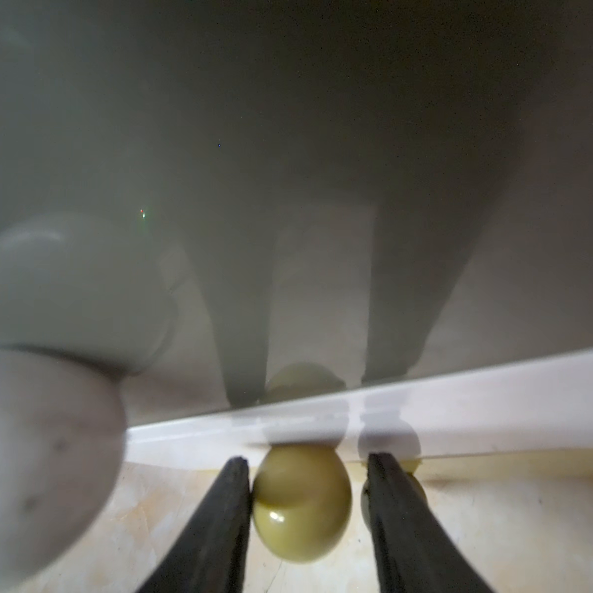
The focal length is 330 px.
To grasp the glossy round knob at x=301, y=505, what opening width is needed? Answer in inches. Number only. 1.0
